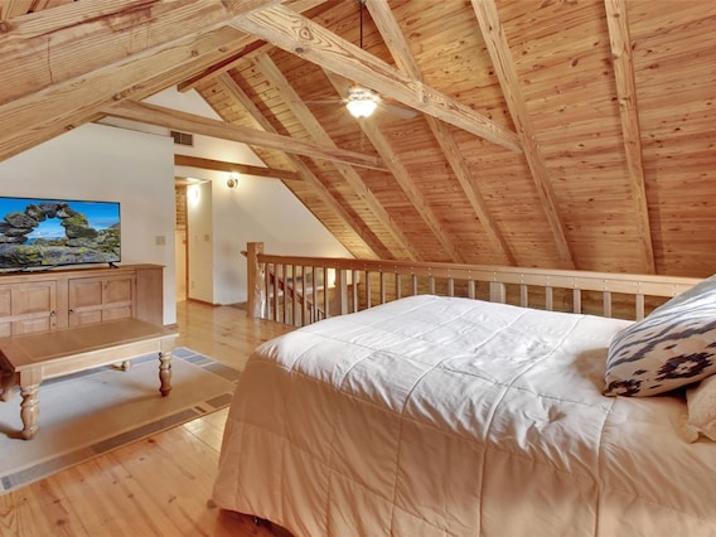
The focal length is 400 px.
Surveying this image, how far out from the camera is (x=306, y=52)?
90.9 inches

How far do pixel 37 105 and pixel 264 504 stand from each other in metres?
1.48

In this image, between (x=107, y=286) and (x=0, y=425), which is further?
(x=107, y=286)

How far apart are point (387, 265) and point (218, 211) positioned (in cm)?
361

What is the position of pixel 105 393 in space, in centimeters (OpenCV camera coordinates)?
(-182, 91, 290)

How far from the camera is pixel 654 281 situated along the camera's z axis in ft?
8.15

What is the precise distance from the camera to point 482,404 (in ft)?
3.43

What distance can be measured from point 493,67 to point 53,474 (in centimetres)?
419

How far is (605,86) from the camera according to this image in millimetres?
3278

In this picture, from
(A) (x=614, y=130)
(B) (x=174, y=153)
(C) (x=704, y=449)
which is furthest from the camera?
(B) (x=174, y=153)

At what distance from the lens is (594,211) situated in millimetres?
4430

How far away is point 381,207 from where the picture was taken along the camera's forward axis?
6257 mm

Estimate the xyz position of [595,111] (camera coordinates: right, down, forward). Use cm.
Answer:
(210, -138, 349)

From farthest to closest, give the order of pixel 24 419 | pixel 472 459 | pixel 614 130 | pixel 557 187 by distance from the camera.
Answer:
pixel 557 187, pixel 614 130, pixel 24 419, pixel 472 459

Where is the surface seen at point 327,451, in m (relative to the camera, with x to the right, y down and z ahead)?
(-0.10, 0.58, 1.27)

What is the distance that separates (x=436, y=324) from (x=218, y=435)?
1458 mm

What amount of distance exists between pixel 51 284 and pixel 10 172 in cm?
111

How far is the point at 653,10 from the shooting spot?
2733 millimetres

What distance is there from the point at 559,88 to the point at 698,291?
2672 mm

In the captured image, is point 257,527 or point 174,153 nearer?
point 257,527

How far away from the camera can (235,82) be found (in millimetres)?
5339

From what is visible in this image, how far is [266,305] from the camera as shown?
507cm

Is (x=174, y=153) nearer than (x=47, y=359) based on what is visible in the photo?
No
